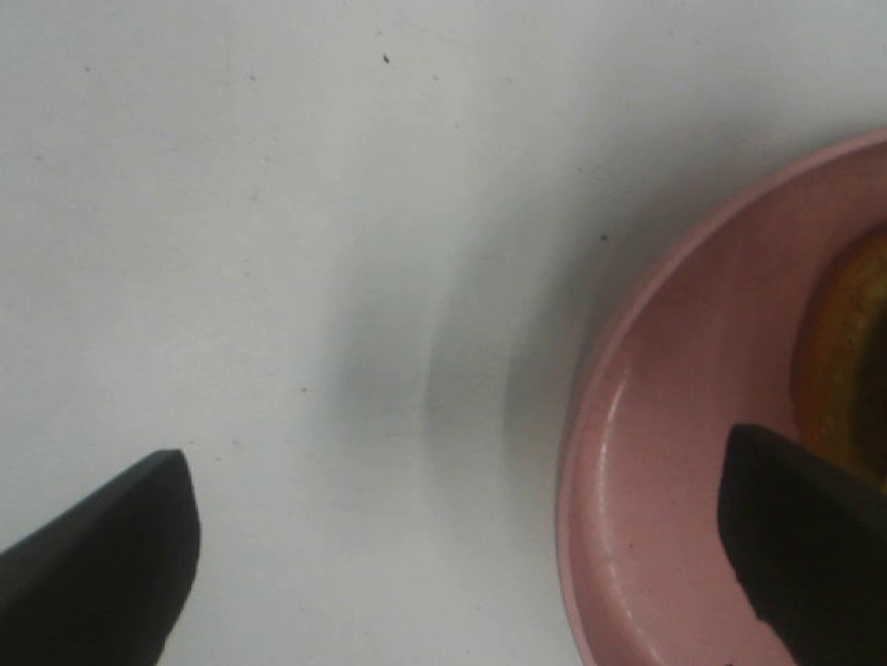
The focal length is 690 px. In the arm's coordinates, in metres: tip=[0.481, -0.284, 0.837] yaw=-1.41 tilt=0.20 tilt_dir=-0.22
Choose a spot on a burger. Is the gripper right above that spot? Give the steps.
Burger: at (850, 346)
Where the gripper would land: (416, 364)
Gap right in the picture ≈ 0.118 m
Gap up in the picture ≈ 0.009 m
Picture right, in the arm's axes = (cos(yaw), sin(yaw)) = (cos(-1.41), sin(-1.41)) = (0.160, -0.987)
Picture up, in the arm's axes = (-sin(yaw), cos(yaw)) = (0.987, 0.160)
Move = gap right · picture right + gap up · picture up = 0.118 · (0.160, -0.987) + 0.009 · (0.987, 0.160) = (0.028, -0.115) m
Target = tip + move = (0.481, -0.284) + (0.028, -0.115) = (0.509, -0.399) m
Length of the move = √(0.028² + (-0.115)²) = 0.118 m
Lined up (within 0.02 m)? 0.118 ≥ 0.02, so no
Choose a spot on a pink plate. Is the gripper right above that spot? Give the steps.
Pink plate: at (650, 459)
Where the gripper would land: (416, 364)
Gap right in the picture ≈ 0.070 m
Gap up in the picture ≈ -0.029 m
Picture right, in the arm's axes = (cos(yaw), sin(yaw)) = (cos(-1.41), sin(-1.41)) = (0.160, -0.987)
Picture up, in the arm's axes = (-sin(yaw), cos(yaw)) = (0.987, 0.160)
Move = gap right · picture right + gap up · picture up = 0.070 · (0.160, -0.987) + (-0.029) · (0.987, 0.160) = (-0.017, -0.074) m
Target = tip + move = (0.481, -0.284) + (-0.017, -0.074) = (0.464, -0.358) m
Length of the move = √((-0.017)² + (-0.074)²) = 0.076 m
Lined up (within 0.02 m)? 0.076 ≥ 0.02, so no
